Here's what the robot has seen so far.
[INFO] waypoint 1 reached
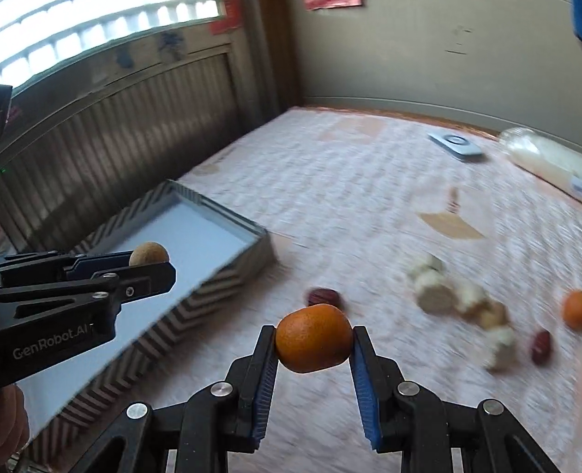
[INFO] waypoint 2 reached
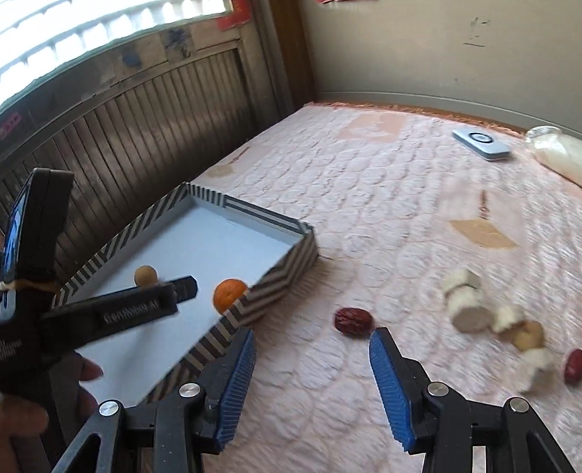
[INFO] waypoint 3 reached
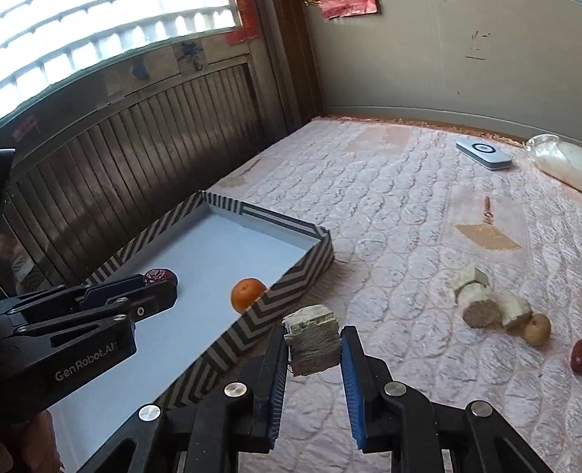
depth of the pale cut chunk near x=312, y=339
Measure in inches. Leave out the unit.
4.4
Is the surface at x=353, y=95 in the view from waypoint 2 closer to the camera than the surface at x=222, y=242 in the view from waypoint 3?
No
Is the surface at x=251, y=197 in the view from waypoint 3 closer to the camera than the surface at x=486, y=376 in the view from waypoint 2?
No
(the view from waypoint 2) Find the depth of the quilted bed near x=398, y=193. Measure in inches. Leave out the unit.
12.2
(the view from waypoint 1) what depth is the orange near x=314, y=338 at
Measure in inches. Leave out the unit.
3.9
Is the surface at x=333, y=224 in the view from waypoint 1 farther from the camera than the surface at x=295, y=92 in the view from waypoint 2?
No
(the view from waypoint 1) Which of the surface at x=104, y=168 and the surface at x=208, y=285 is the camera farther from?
surface at x=104, y=168
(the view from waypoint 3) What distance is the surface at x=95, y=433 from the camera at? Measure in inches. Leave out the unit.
6.4
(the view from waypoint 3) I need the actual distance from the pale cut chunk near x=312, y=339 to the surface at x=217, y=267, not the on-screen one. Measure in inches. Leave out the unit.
8.2
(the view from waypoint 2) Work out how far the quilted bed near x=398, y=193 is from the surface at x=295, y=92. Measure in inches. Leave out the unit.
22.9
